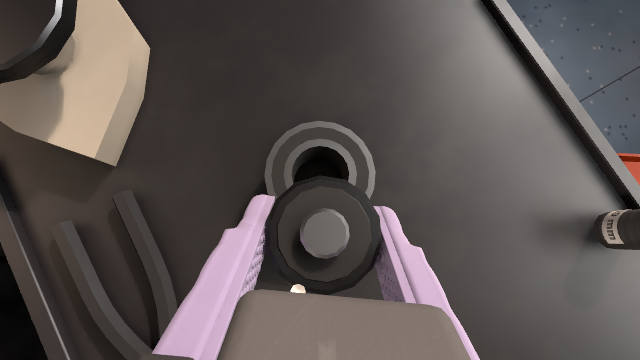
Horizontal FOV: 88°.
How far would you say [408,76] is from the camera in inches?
10.45

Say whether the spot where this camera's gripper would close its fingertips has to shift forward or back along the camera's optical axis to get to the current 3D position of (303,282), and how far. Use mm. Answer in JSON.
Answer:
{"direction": "back", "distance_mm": 39}

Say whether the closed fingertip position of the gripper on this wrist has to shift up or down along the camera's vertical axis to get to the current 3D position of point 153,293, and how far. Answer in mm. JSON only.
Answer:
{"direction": "down", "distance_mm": 56}

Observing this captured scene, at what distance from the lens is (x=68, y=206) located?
237 millimetres

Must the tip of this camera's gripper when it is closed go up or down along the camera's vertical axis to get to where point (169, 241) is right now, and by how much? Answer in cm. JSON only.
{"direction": "down", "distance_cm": 2.6}

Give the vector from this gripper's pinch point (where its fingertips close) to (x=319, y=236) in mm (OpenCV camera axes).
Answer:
(-1, 3, -43)

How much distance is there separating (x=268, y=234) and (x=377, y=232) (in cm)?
4.4

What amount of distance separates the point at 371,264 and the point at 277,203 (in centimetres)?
4.5

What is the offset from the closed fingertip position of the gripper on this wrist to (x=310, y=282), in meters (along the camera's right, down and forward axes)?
(-0.005, 0.022, -0.039)

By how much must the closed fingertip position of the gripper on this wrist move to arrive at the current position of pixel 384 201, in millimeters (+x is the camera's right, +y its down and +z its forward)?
(47, -2, 79)

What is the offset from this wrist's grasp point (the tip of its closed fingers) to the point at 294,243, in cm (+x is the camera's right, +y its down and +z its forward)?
(-1.1, 0.7, -3.8)

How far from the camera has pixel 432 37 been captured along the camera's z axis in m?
0.272

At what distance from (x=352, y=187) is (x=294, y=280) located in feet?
0.143

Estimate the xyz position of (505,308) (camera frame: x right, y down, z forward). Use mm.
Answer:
(133, 92, 237)

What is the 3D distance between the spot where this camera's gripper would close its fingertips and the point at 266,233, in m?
0.042

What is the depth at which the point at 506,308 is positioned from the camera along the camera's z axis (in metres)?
0.237

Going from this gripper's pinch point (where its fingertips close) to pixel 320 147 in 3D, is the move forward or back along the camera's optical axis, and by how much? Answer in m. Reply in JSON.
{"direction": "forward", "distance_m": 0.053}

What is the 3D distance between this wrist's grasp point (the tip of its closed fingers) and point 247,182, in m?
0.096

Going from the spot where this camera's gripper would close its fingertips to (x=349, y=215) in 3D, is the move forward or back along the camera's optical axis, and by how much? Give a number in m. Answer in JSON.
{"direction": "back", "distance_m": 0.035}

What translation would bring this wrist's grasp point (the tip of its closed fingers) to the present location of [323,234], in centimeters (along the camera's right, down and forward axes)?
(0.0, 0.2, -4.3)
